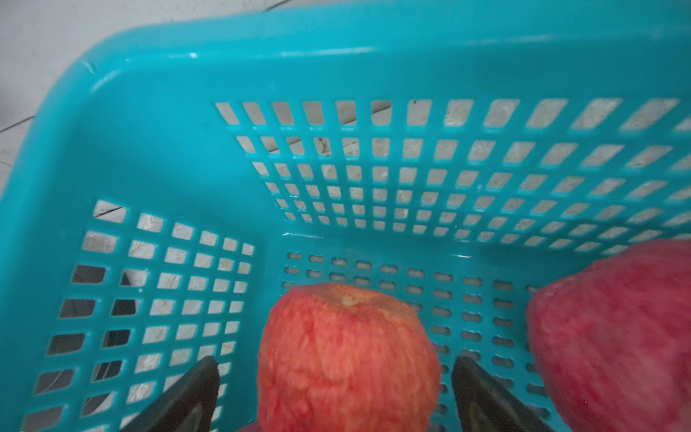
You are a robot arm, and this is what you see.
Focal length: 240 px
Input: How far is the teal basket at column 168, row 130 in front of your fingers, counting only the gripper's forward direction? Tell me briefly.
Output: Looks like 3.3 cm.
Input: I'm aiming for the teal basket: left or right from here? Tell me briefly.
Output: Left, no doubt.
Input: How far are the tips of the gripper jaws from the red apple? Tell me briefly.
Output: About 2.4 cm straight-line.
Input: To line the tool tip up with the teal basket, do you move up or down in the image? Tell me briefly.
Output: Up, toward the teal basket.
